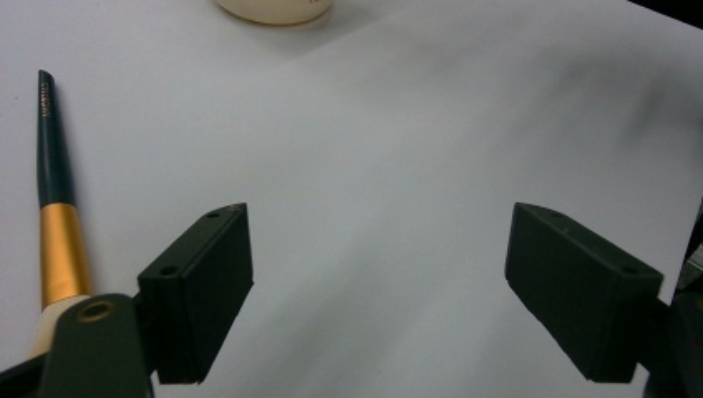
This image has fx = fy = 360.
[request] Is the separation between the surface at (579, 310) and the camera under 10 cm? Return a boolean.
[reply] true
[request] Is the separation between the surface at (50, 136) and the camera under 8 cm? Return a boolean.
[reply] false
[request] Is the separation between the surface at (662, 176) and the camera under 35 cm? Return a boolean.
[reply] true
[request] Is the separation between the surface at (37, 335) and the camera under 5 cm? Return a boolean.
[reply] false
